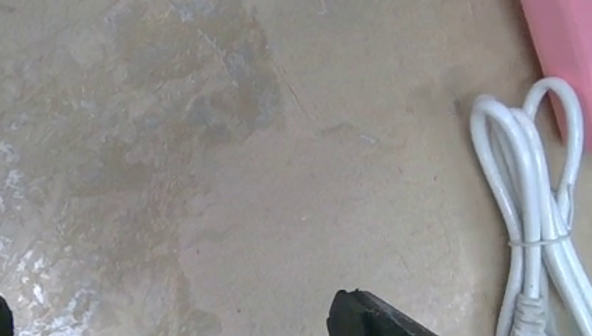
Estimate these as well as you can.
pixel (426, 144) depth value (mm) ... 331
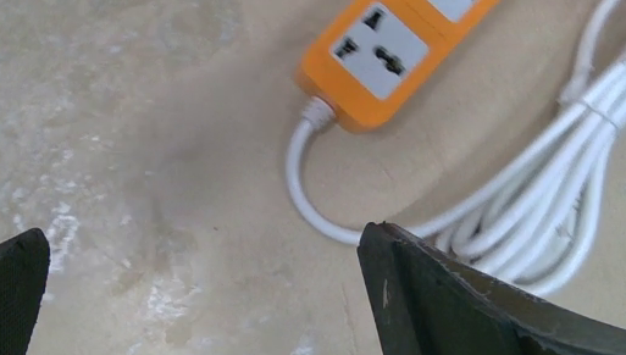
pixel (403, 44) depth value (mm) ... 243
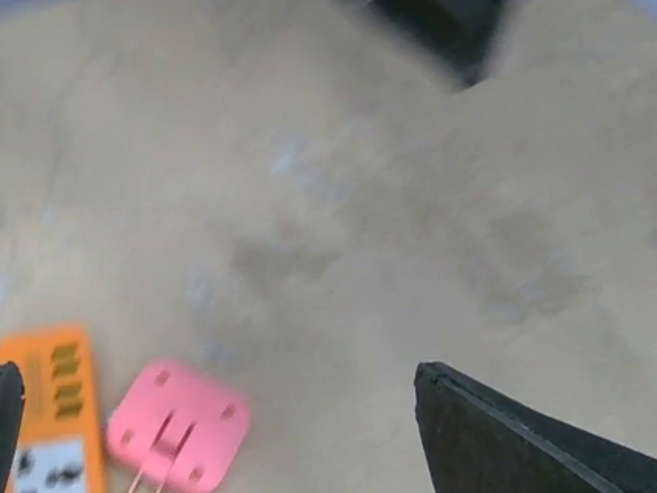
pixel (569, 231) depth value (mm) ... 461
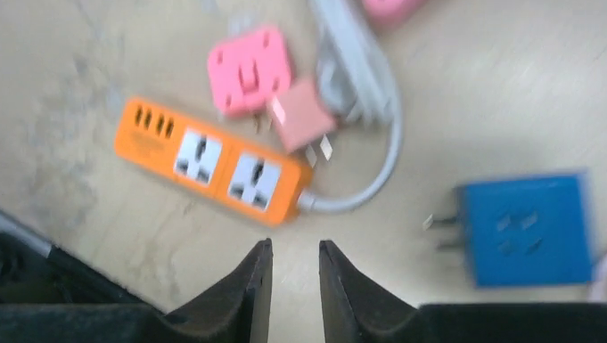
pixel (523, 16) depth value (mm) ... 266
